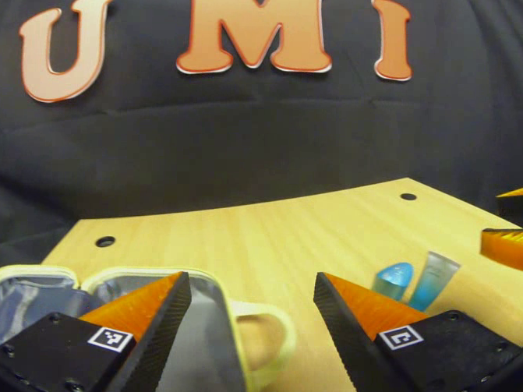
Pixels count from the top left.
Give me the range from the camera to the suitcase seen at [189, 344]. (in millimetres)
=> The depth is 275mm.
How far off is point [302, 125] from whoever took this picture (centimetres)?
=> About 64.3cm from the camera.
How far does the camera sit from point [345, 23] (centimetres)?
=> It's 49.8cm away.
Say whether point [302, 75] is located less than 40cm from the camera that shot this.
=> No.
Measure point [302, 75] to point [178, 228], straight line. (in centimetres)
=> They're about 55.4cm apart.
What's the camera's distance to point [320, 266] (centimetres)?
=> It's about 46.4cm away.
